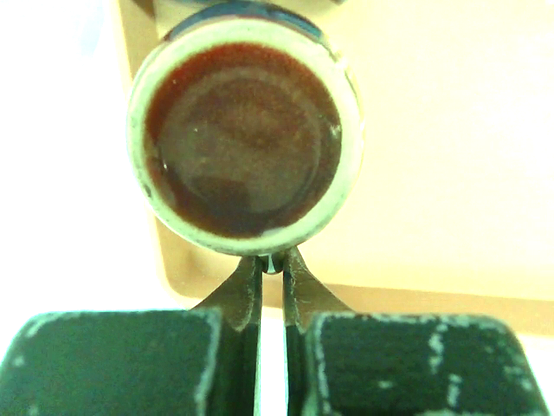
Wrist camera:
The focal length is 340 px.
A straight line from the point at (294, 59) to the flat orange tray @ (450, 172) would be eighty-three millimetres long.
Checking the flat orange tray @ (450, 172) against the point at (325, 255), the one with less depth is the flat orange tray @ (450, 172).
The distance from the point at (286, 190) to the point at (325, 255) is seventy-four millimetres.
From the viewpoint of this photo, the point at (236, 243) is ninety-five millimetres away.
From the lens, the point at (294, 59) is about seventy-nine millimetres away.
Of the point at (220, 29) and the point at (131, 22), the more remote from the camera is the point at (131, 22).
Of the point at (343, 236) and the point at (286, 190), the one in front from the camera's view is the point at (286, 190).
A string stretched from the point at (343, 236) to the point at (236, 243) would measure seventy millimetres.
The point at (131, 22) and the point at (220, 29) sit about one hundred four millimetres from each other.
